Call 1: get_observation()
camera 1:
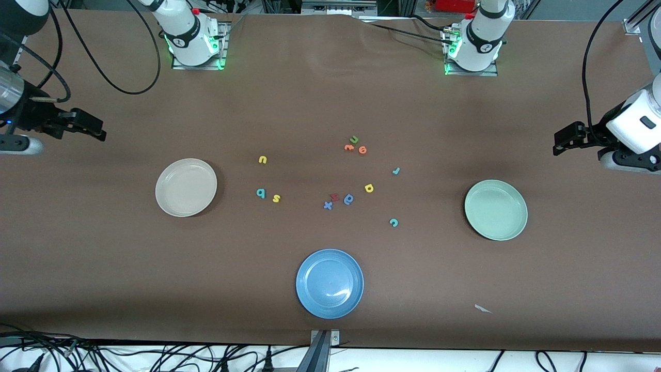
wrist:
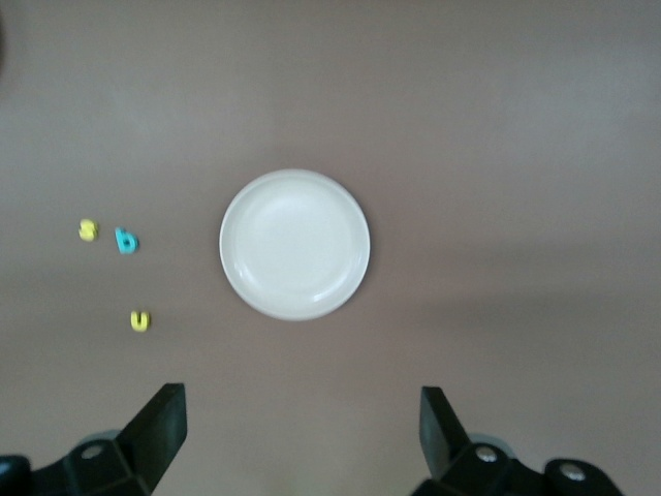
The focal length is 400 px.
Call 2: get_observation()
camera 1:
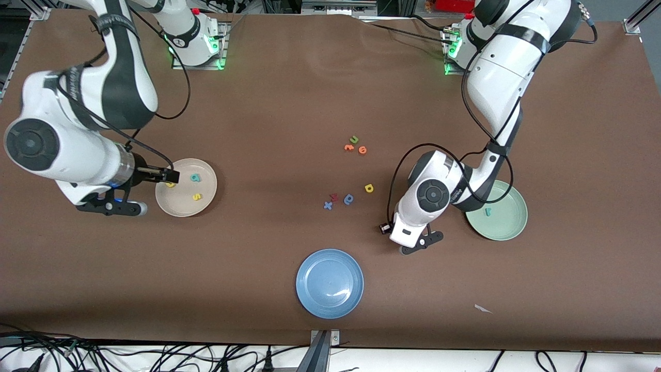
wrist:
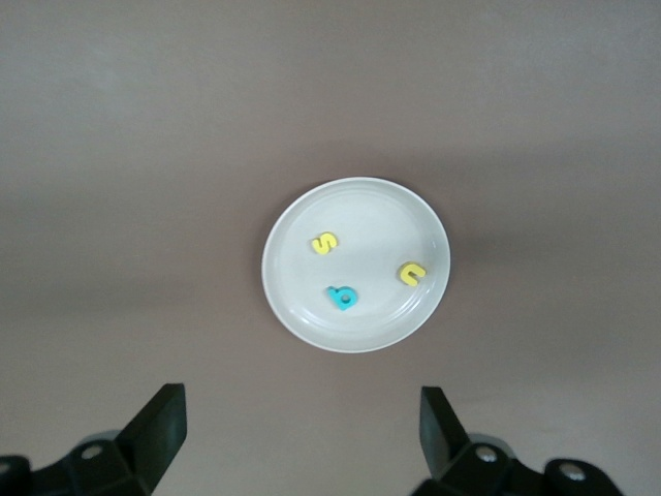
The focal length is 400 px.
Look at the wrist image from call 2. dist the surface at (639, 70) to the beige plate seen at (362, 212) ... 30.9 cm
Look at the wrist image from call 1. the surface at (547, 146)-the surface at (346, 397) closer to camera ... the surface at (547, 146)
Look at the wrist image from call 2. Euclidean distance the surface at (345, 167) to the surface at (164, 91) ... 18.8 cm
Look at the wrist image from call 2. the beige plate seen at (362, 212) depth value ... 41.9 cm
